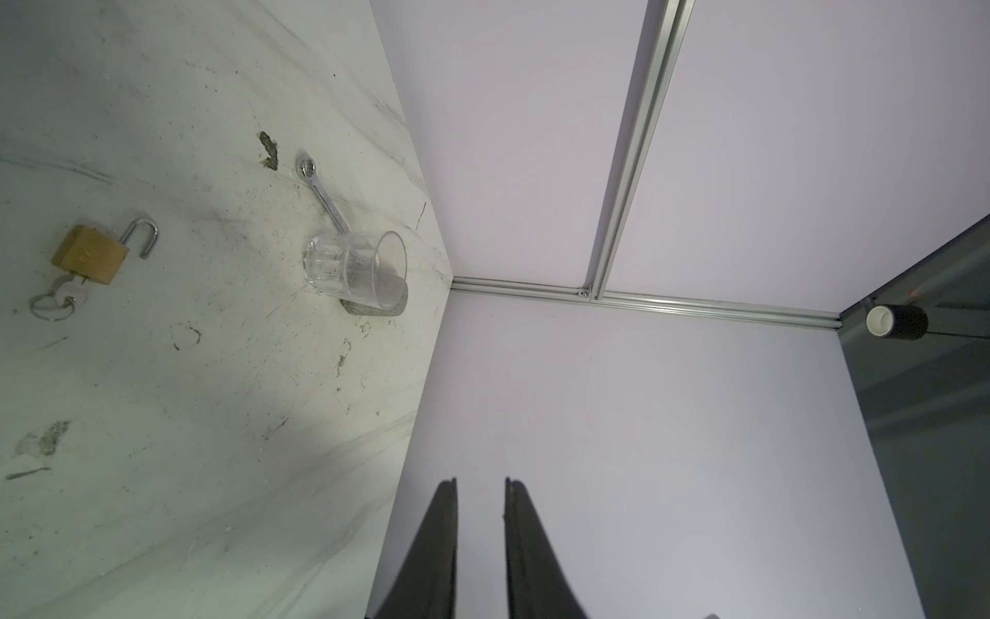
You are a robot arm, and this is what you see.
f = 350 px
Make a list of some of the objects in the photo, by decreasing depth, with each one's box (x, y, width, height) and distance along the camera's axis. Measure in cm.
1. clear glass cup: [303, 231, 104, 79]; 35.7 cm
2. brass padlock: [52, 224, 77, 60]; 19.9 cm

